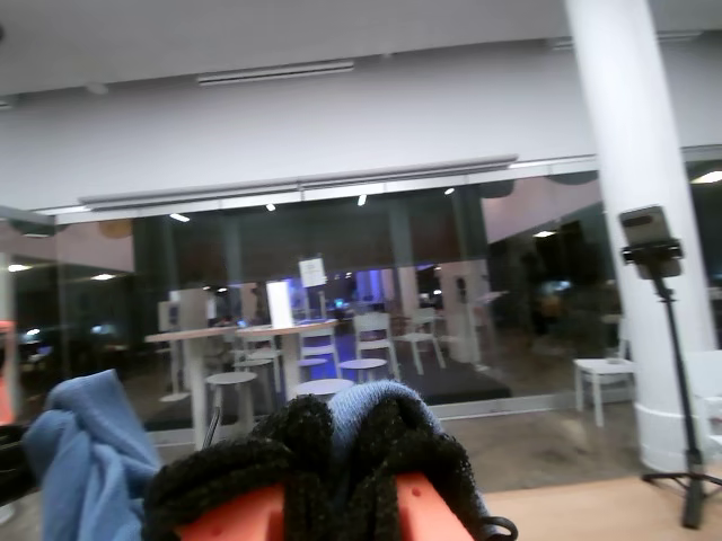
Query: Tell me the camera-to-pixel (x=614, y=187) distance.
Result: 2.33 m
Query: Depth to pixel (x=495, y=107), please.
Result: 3.31 m
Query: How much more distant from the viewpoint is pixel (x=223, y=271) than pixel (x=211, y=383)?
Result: 0.89 m
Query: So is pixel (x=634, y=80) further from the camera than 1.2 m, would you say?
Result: Yes
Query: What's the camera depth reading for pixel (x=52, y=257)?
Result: 3.23 m
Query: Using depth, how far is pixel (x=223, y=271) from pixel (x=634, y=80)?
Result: 3.20 m
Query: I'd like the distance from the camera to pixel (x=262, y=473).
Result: 0.08 m
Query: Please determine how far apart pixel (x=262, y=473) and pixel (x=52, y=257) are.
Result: 3.91 m
